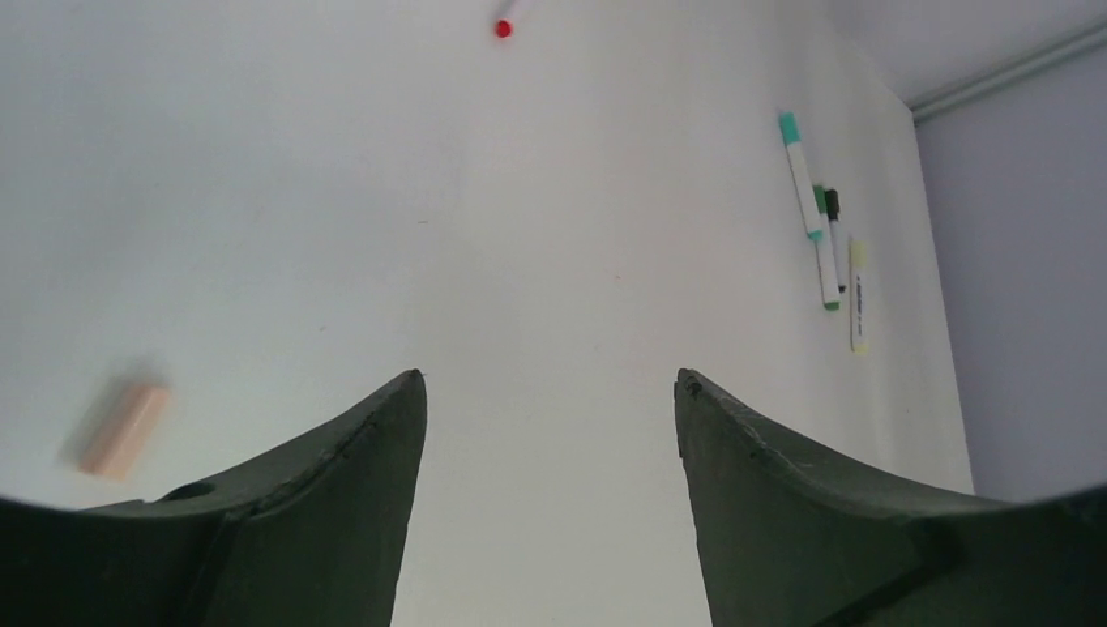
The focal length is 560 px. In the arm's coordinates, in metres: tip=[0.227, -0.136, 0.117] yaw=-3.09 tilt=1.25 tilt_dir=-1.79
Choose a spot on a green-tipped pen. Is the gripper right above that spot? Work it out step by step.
Green-tipped pen: at (825, 261)
Going straight down, the gripper lands at: (383, 415)
Gap right in the image ≈ 0.403 m
Gap up in the image ≈ 0.162 m
Image right, in the arm's axes = (cos(yaw), sin(yaw)) = (cos(-3.09), sin(-3.09)) = (-0.999, -0.052)
Image up, in the arm's axes = (-sin(yaw), cos(yaw)) = (0.052, -0.999)
Move = gap right × image right + gap up × image up = 0.403 × (-0.999, -0.052) + 0.162 × (0.052, -0.999) = (-0.394, -0.183) m
Goal = tip + move = (0.227, -0.136) + (-0.394, -0.183) = (-0.167, -0.319) m
Distance to move = √((-0.394)² + (-0.183)²) = 0.434 m
Lined up (within 0.02 m)? 0.434 ≥ 0.02, so no
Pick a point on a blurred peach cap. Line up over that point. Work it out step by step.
Blurred peach cap: at (120, 429)
Going straight down, the gripper lands at: (383, 415)
Gap right in the image ≈ -0.087 m
Gap up in the image ≈ -0.010 m
Image right, in the arm's axes = (cos(yaw), sin(yaw)) = (cos(-3.09), sin(-3.09)) = (-0.999, -0.052)
Image up, in the arm's axes = (-sin(yaw), cos(yaw)) = (0.052, -0.999)
Move = gap right × image right + gap up × image up = -0.087 × (-0.999, -0.052) + (-0.010) × (0.052, -0.999) = (0.086, 0.015) m
Goal = tip + move = (0.227, -0.136) + (0.086, 0.015) = (0.313, -0.121) m
Distance to move = √(0.086² + 0.015²) = 0.087 m
Already lined up (within 0.02 m)? 0.087 ≥ 0.02, so no
